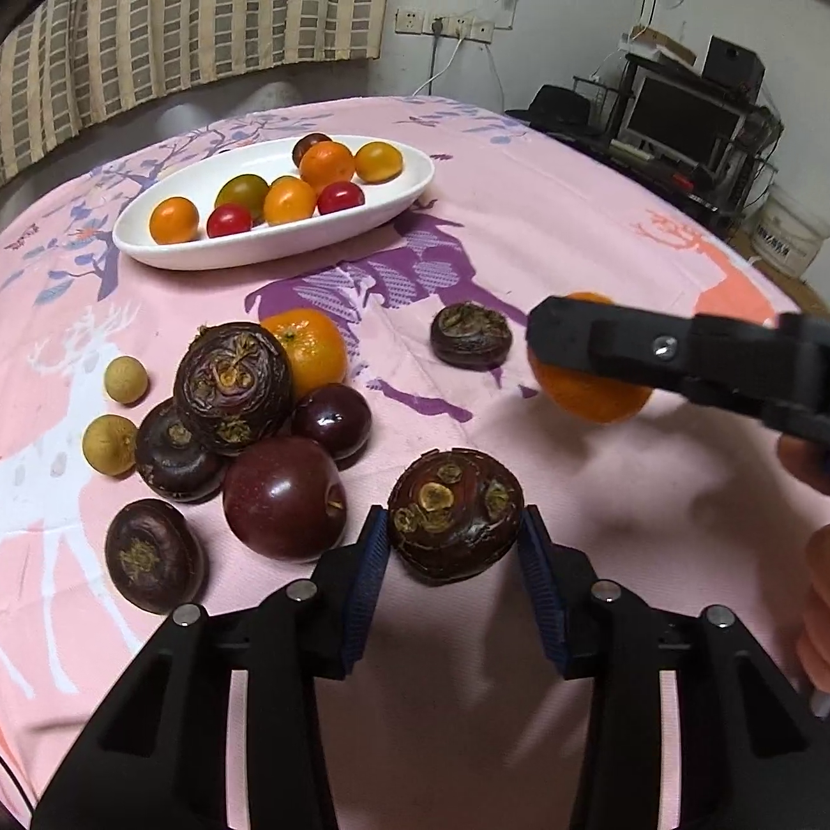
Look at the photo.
Determine the physical width of the dark brown fruit @ x=456, y=505. In cm, please. Just the number.
4.1
I want the one farther from the camera, the small dark fruit @ x=335, y=416 or the white oval plate.
white oval plate
What distance separates the orange @ x=594, y=399 from the camera in cm? Just the number.
10.6
